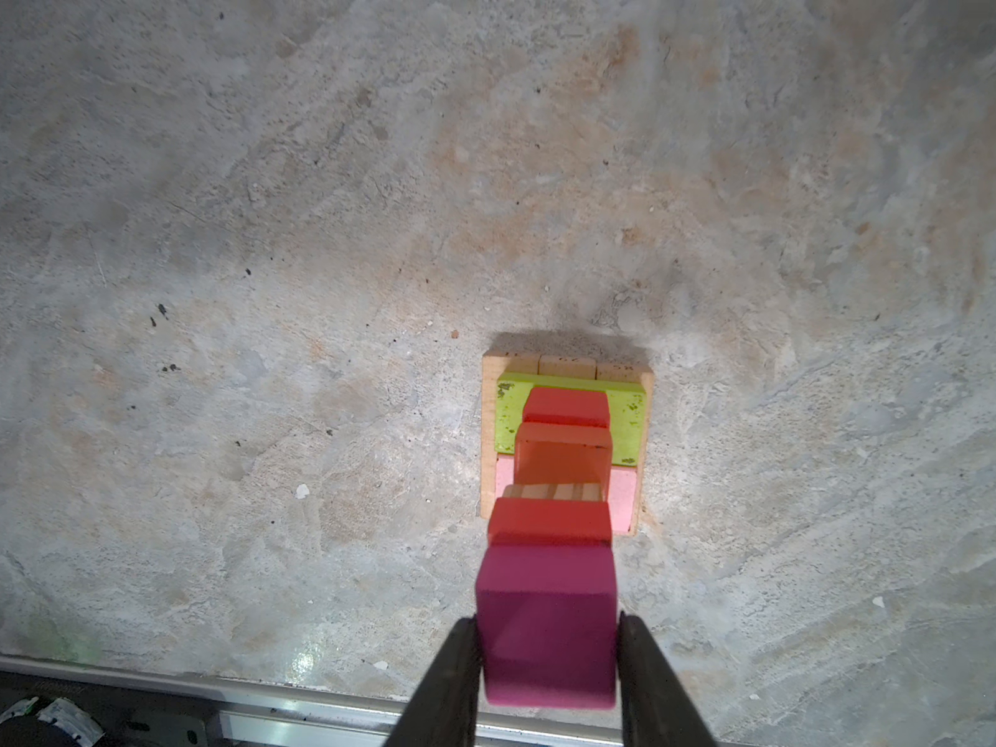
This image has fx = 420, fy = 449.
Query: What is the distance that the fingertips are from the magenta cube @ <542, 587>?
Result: 1.6 cm
